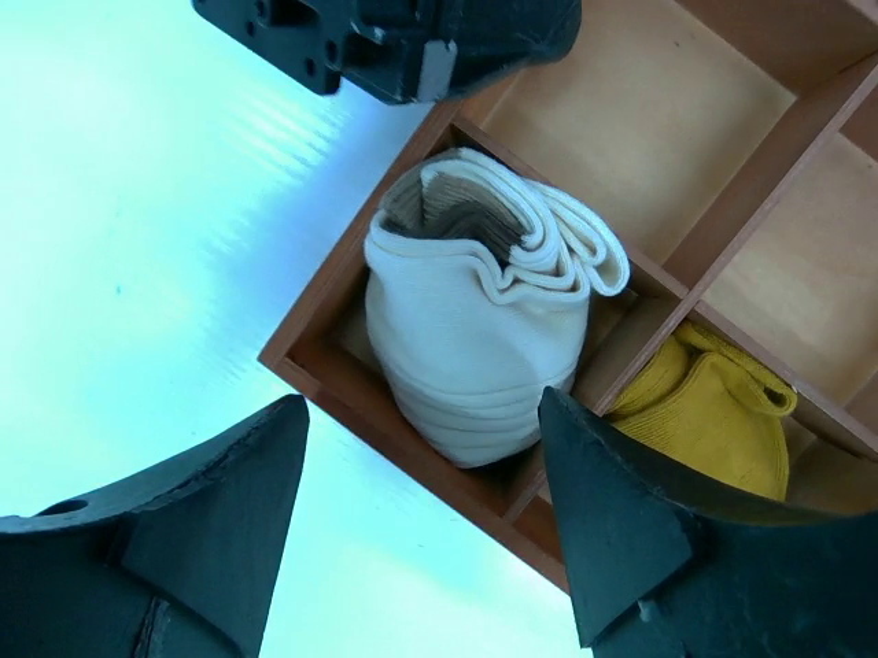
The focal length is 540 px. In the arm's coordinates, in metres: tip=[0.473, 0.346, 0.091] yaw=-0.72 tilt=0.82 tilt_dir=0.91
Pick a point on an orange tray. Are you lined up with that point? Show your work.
Orange tray: at (372, 424)
Spot straight below the gripper: (425, 397)
Error right in the image ≈ -0.016 m
Error up in the image ≈ -0.007 m
Image right, in the arm's axes = (cos(yaw), sin(yaw)) = (cos(-0.72), sin(-0.72)) = (0.752, -0.659)
Image up, in the arm's axes = (-sin(yaw), cos(yaw)) = (0.659, 0.752)
Move = error right · image right + error up · image up = -0.016 · (0.752, -0.659) + (-0.007) · (0.659, 0.752) = (-0.017, 0.005) m
Target = tip + move = (0.473, 0.346) + (-0.017, 0.005) = (0.456, 0.351) m
Distance to move = √((-0.017)² + 0.005²) = 0.018 m
Lined up (within 0.02 m)? 0.018 < 0.02, so yes
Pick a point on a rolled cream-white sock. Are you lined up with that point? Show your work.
Rolled cream-white sock: at (473, 331)
Spot straight below the gripper: (425, 397)
Error right in the image ≈ 0.013 m
Error up in the image ≈ 0.020 m
Image right, in the arm's axes = (cos(yaw), sin(yaw)) = (cos(-0.72), sin(-0.72)) = (0.752, -0.659)
Image up, in the arm's axes = (-sin(yaw), cos(yaw)) = (0.659, 0.752)
Move = error right · image right + error up · image up = 0.013 · (0.752, -0.659) + 0.020 · (0.659, 0.752) = (0.023, 0.006) m
Target = tip + move = (0.473, 0.346) + (0.023, 0.006) = (0.496, 0.352) m
Distance to move = √(0.023² + 0.006²) = 0.024 m
Lined up (within 0.02 m)? 0.024 ≥ 0.02, so no
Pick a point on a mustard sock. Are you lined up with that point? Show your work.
Mustard sock: at (707, 413)
Spot straight below the gripper: (425, 397)
Error right in the image ≈ 0.081 m
Error up in the image ≈ -0.005 m
Image right, in the arm's axes = (cos(yaw), sin(yaw)) = (cos(-0.72), sin(-0.72)) = (0.752, -0.659)
Image up, in the arm's axes = (-sin(yaw), cos(yaw)) = (0.659, 0.752)
Move = error right · image right + error up · image up = 0.081 · (0.752, -0.659) + (-0.005) · (0.659, 0.752) = (0.058, -0.057) m
Target = tip + move = (0.473, 0.346) + (0.058, -0.057) = (0.531, 0.289) m
Distance to move = √(0.058² + (-0.057)²) = 0.081 m
Lined up (within 0.02 m)? 0.081 ≥ 0.02, so no
